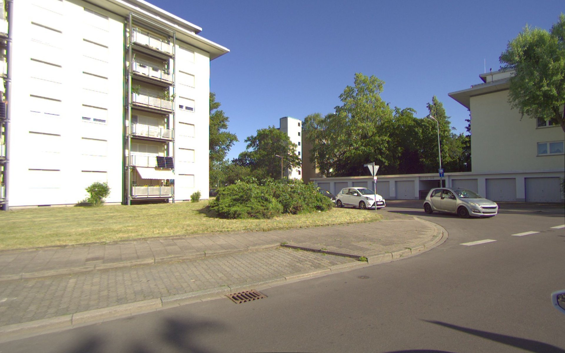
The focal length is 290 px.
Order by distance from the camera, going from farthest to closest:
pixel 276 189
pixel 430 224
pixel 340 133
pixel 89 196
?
pixel 340 133, pixel 89 196, pixel 276 189, pixel 430 224

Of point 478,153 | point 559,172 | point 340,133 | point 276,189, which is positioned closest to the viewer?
point 276,189

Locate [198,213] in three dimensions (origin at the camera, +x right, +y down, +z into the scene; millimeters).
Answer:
(-3904, 1515, 13104)

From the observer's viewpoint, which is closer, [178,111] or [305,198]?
[305,198]

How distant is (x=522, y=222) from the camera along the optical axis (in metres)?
11.6

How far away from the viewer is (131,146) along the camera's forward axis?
28576 mm

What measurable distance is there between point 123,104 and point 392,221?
26.5 meters

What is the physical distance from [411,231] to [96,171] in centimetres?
2684

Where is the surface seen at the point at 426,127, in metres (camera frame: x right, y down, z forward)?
(35.58, -12.29, 72.54)

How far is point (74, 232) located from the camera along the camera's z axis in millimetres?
7811

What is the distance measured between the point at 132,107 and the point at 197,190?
9953 mm

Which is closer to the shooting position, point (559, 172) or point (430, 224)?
point (430, 224)

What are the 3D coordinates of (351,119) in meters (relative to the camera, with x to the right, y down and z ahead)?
(10.10, -8.49, 43.65)

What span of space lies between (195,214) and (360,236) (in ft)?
24.9

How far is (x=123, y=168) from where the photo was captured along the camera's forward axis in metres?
27.5

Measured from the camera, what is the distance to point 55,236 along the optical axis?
279 inches

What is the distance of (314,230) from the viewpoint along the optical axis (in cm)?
883

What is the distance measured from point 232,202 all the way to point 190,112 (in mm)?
23763

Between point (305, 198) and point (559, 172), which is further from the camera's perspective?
point (559, 172)

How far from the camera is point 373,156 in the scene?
39.3 m

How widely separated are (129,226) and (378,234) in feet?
24.5

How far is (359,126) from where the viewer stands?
48.4 metres

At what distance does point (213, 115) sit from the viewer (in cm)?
6955
